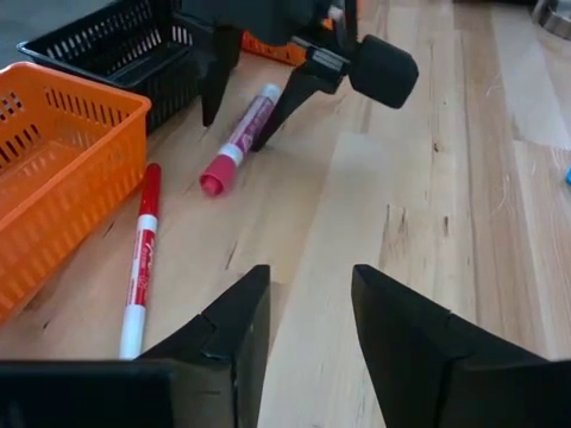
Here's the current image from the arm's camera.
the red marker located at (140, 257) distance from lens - 0.21 m
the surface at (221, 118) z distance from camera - 0.31 m
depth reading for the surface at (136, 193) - 0.25 m
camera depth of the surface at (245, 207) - 0.25 m
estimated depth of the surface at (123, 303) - 0.20 m
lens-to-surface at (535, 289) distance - 0.21 m
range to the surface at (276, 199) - 0.25 m
